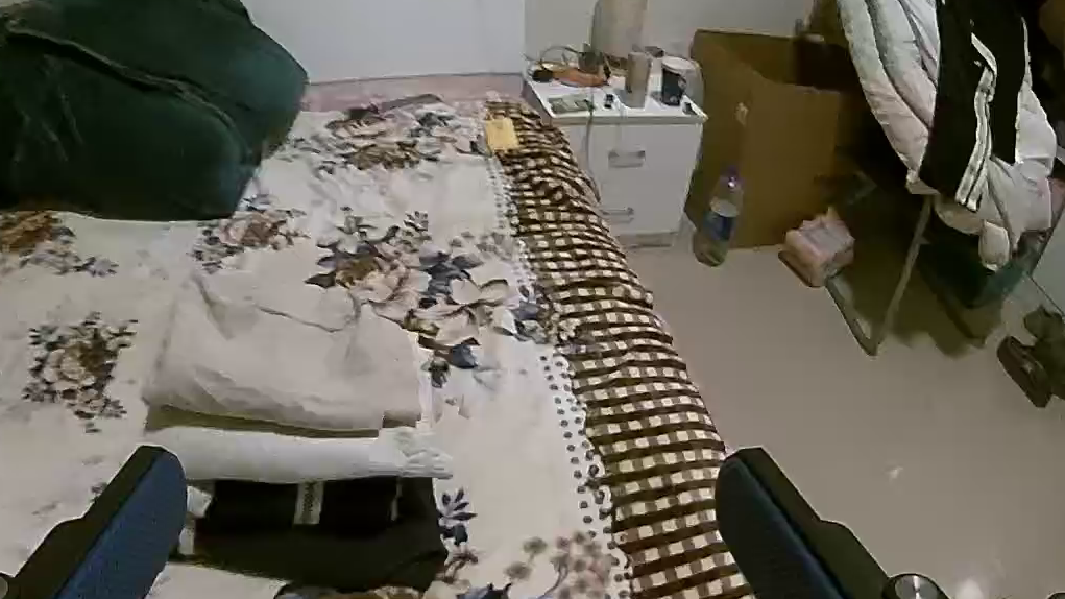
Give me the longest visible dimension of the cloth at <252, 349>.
0.220m
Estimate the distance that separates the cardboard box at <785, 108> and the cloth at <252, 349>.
1.531m
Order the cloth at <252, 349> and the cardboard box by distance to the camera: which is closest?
the cloth
